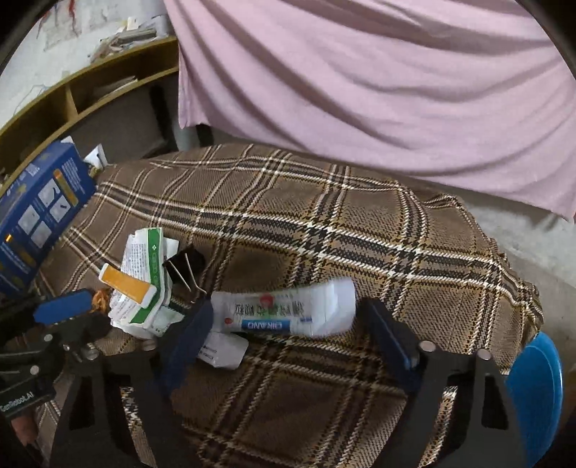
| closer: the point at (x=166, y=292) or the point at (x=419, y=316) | The point at (x=419, y=316). |
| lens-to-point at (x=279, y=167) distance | 167 mm. |
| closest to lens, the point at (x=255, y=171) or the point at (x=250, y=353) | The point at (x=250, y=353). |
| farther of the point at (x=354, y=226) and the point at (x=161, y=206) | The point at (x=161, y=206). |
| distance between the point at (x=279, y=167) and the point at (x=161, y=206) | 102 mm. |
